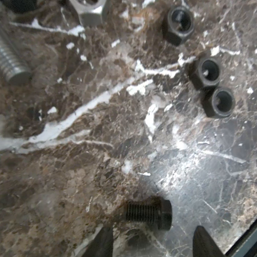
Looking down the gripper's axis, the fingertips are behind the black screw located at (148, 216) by 16 mm.
